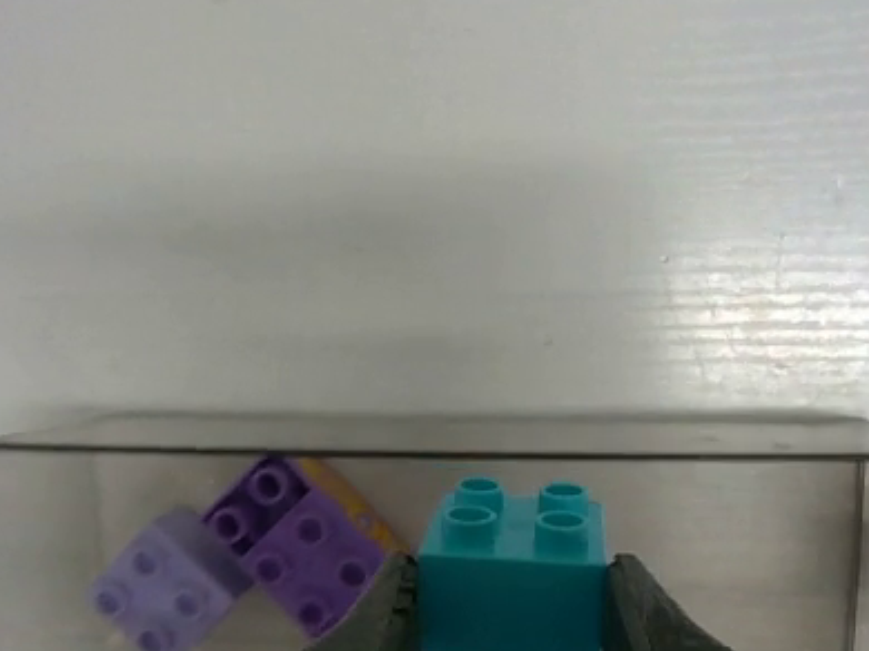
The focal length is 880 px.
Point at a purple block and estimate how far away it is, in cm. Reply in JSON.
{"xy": [177, 578], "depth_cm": 23.7}
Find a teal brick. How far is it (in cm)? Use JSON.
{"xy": [509, 565], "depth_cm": 14.1}
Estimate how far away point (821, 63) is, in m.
0.223
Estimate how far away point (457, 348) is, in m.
0.242
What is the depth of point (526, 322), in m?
0.240
